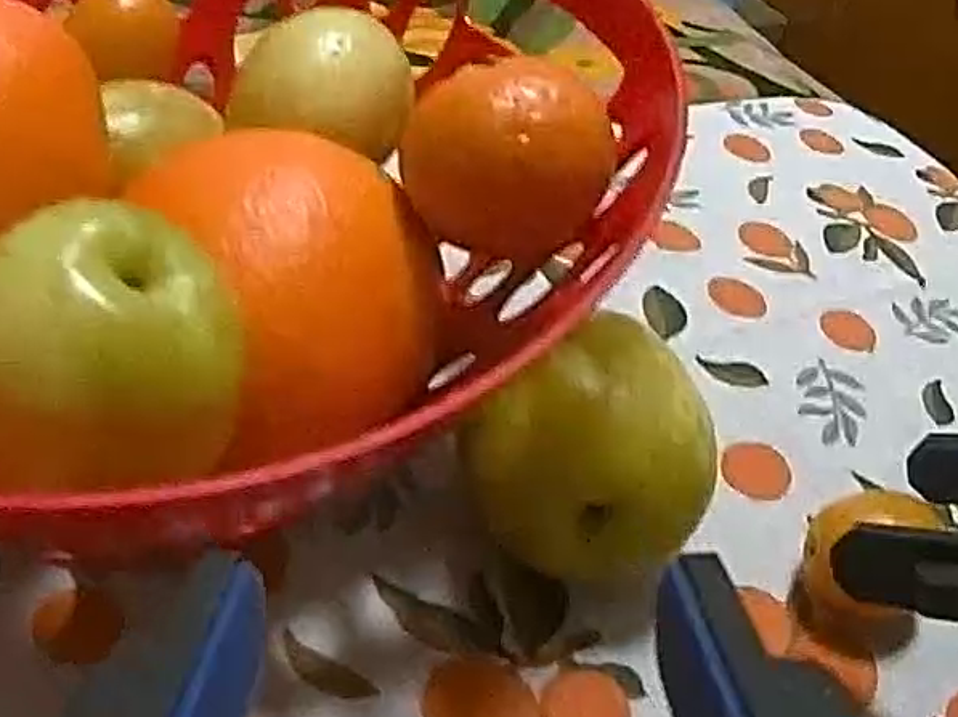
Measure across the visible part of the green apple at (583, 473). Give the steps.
Physical span ~ 5.4 cm
Opposite edges: (498, 541), (696, 386)
Span in pixels = sqrt((696 - 498)**2 + (541 - 386)**2) = 251 px
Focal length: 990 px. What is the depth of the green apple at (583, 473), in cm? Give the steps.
Depth = focal length * physical span / span in pixels = 990 * 5.4 / 251 = 21.3 cm
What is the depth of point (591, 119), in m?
0.20
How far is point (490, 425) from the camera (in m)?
0.21
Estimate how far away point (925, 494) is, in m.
0.23
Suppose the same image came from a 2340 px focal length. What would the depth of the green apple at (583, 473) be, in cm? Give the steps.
Depth = focal length * physical span / span in pixels = 2340 * 5.4 / 251 = 50.3 cm
